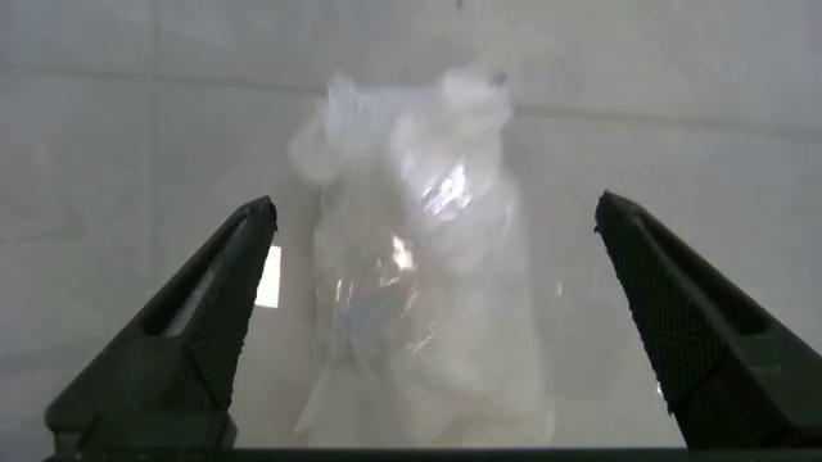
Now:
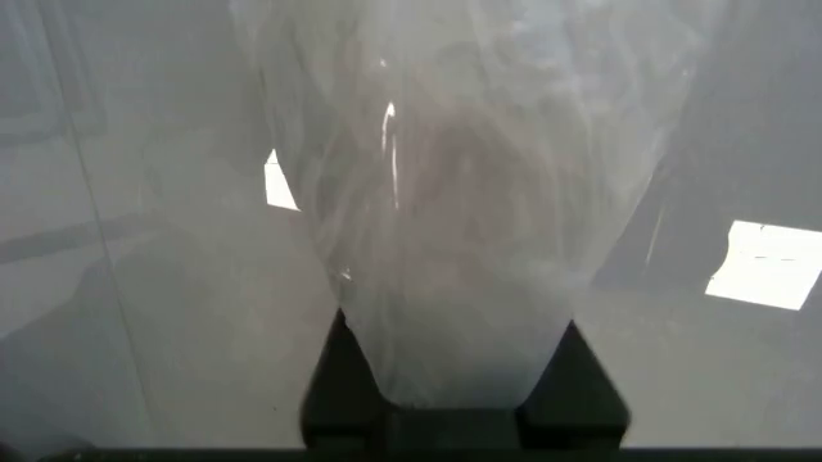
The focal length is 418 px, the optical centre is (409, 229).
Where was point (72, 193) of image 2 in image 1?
hidden
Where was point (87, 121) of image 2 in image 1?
hidden
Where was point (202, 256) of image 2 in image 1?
[243, 399]
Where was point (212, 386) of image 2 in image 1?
out of view
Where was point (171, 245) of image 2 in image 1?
hidden
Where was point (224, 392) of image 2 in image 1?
out of view
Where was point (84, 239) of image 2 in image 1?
hidden
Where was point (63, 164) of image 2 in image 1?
hidden
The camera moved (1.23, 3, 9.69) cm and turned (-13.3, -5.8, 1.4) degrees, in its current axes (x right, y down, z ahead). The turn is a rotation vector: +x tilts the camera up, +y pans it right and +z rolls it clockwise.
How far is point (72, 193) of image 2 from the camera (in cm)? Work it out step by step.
In image 1: hidden, so can't triangulate
Depth ≈ 16.2 cm
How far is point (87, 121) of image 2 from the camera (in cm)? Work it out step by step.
In image 1: hidden, so can't triangulate
Depth ≈ 15.3 cm
